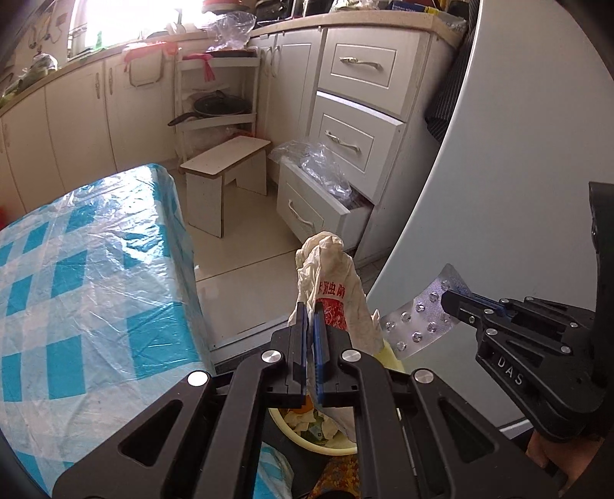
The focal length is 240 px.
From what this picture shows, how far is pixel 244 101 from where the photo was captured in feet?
3.165

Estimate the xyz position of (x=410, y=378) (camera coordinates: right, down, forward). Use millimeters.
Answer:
(35, 42, 64)

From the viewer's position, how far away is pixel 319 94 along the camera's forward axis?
0.596m

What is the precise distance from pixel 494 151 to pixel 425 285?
0.734ft

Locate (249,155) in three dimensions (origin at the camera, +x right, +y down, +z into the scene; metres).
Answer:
(-0.204, -0.343, 0.798)

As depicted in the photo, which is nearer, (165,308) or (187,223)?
(165,308)

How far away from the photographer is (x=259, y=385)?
62mm

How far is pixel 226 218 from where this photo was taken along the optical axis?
920 millimetres

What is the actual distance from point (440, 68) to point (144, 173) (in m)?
0.615

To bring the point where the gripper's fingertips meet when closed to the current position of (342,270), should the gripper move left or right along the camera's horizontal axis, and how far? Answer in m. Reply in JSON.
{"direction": "right", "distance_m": 0.023}

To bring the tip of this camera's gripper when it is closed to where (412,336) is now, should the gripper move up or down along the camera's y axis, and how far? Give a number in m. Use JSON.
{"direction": "down", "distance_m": 0.037}

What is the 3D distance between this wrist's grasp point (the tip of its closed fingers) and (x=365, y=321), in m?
0.067

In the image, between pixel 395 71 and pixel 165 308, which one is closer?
pixel 165 308

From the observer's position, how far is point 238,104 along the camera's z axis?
0.947m

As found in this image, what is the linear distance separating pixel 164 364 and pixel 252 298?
558 mm

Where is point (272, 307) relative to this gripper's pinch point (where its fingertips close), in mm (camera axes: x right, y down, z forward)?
(-96, 135, 545)

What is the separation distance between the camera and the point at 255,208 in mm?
992

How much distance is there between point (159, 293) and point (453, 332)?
15.58 inches

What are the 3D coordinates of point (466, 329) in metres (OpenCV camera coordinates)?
(0.245, 0.122, 0.282)

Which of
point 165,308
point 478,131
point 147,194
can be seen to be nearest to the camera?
point 165,308

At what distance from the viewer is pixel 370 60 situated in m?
0.407

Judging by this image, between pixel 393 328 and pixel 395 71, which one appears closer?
pixel 393 328

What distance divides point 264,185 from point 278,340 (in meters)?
1.012

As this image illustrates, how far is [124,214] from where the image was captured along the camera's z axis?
238mm

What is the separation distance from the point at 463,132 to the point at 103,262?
17.01 inches

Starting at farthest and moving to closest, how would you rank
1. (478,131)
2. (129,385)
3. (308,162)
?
(308,162) > (478,131) > (129,385)

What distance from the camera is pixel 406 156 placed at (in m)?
0.486
